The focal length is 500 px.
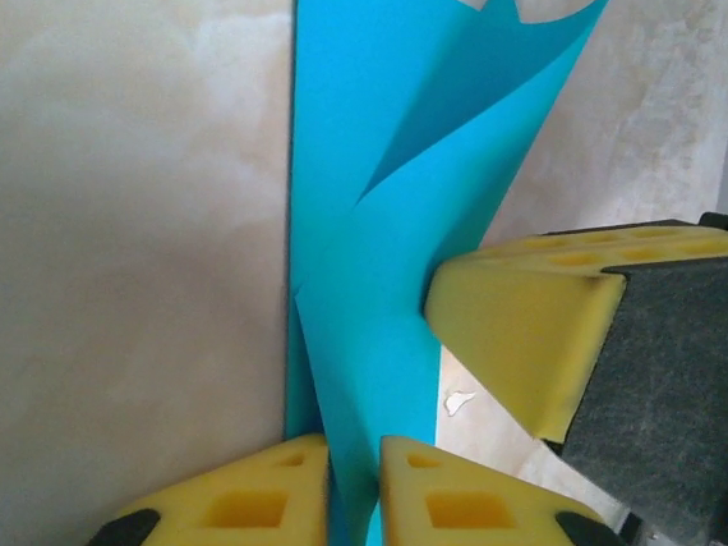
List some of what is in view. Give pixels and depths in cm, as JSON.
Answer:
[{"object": "plane", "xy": [386, 196], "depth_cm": 9.8}]

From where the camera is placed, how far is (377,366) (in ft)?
0.349

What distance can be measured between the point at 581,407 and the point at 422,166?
54mm

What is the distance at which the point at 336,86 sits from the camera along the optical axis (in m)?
0.084

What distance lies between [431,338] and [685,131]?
0.269 metres

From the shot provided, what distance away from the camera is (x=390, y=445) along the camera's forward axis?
86 millimetres

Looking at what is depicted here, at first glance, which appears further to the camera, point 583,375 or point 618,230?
point 618,230

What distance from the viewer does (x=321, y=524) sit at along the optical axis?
2.78 inches

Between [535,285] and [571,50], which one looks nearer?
[535,285]

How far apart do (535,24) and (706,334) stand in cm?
7.9

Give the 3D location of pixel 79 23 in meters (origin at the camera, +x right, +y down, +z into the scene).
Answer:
(-0.031, -0.027, 0.054)

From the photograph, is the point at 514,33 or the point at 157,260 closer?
the point at 157,260

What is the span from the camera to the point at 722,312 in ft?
0.277

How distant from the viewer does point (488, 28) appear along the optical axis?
0.111 metres

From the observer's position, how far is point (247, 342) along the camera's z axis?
80 mm

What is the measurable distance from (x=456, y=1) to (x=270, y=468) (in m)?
0.096

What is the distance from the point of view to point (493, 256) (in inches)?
4.51

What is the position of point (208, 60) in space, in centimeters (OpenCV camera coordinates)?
(-2.1, -2.8, 6.6)
